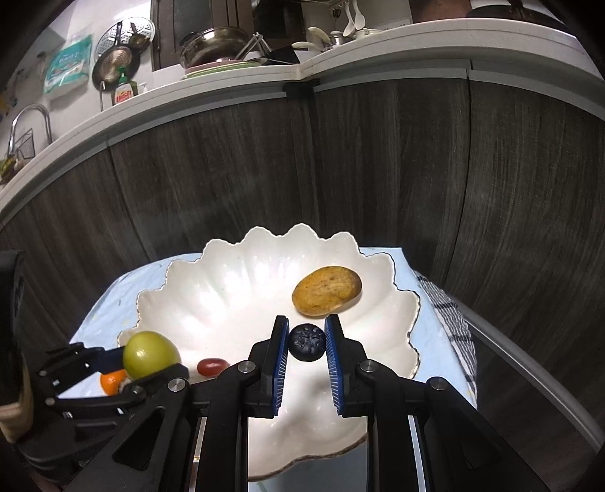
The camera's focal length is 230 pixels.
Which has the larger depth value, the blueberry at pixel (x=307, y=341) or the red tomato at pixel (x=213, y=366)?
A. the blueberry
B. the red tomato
B. the red tomato
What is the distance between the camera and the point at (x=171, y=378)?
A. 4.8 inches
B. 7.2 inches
A. 4.8 inches
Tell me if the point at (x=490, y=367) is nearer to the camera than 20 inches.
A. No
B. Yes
B. Yes
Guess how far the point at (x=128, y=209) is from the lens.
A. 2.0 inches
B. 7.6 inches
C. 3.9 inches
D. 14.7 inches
D. 14.7 inches
